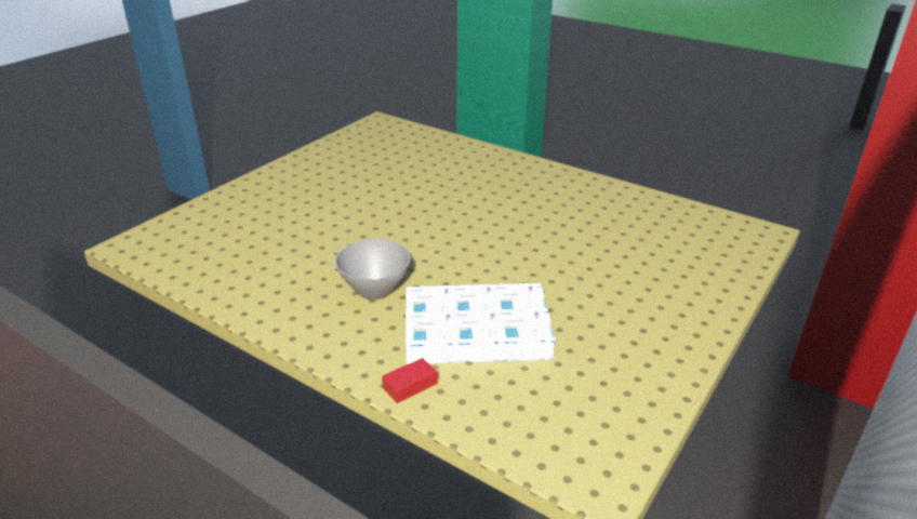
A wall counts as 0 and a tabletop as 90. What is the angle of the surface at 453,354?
0°
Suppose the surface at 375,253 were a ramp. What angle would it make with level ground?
65°
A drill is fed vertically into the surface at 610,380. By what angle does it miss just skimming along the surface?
90°
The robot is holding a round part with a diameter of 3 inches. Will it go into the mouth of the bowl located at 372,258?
yep
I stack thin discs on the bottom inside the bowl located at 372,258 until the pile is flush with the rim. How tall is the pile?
2 inches
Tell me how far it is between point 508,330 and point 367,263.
10 inches
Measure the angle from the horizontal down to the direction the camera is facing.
33°
